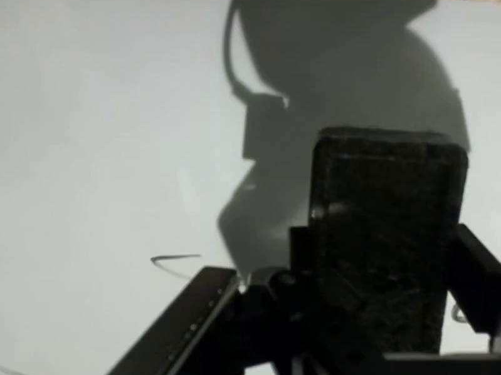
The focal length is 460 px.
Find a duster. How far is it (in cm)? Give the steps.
Pixel: (388, 195)
Edge pixels: (308, 227), (448, 248)
Apparent span = √((448 − 308)² + (248 − 227)²) = 142 px
Actual span ≈ 4.9 cm
Distance from the camera = focal length × actual span / apparent span = 460 × 4.9 / 142 = 15.9 cm
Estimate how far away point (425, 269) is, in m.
0.16
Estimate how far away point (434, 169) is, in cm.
15.7
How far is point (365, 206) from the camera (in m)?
0.16
